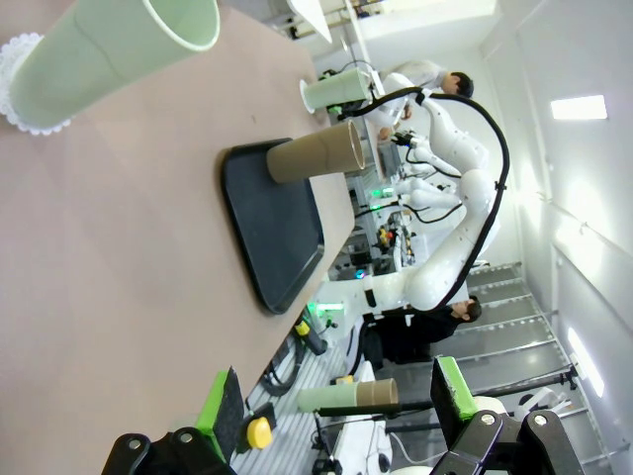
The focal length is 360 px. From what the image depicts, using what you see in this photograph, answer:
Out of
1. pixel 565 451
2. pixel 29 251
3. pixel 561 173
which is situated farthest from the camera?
pixel 561 173

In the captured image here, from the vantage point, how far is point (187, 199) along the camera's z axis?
40.3cm

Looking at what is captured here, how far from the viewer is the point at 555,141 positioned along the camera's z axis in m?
2.856

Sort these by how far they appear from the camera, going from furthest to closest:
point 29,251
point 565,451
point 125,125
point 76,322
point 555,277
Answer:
point 555,277
point 125,125
point 76,322
point 29,251
point 565,451

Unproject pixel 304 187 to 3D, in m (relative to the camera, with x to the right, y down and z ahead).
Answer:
(-0.026, -0.120, 0.772)

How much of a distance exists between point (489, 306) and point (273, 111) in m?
4.661

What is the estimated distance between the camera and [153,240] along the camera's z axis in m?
0.339

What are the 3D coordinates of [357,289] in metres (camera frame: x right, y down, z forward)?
(0.122, 0.136, 1.062)

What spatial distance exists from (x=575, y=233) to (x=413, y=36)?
2.812 m

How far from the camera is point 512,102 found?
3777 millimetres

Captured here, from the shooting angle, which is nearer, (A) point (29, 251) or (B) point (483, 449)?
(B) point (483, 449)

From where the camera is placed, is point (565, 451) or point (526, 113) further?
point (526, 113)

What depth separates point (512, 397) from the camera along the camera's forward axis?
2953 mm

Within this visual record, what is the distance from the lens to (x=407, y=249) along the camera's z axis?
2.782 meters

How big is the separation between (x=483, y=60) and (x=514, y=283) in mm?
3248

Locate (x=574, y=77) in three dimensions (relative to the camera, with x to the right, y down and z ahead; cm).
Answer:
(207.9, -133.6, 215.9)

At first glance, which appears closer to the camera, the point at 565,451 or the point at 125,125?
the point at 565,451

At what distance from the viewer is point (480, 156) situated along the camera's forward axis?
1.035 meters

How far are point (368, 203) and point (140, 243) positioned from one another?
7.309 feet

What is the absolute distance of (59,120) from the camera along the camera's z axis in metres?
0.219

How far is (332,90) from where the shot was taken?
898 millimetres

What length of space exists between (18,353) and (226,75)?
50.0 cm

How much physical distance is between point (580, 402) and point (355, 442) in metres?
2.844
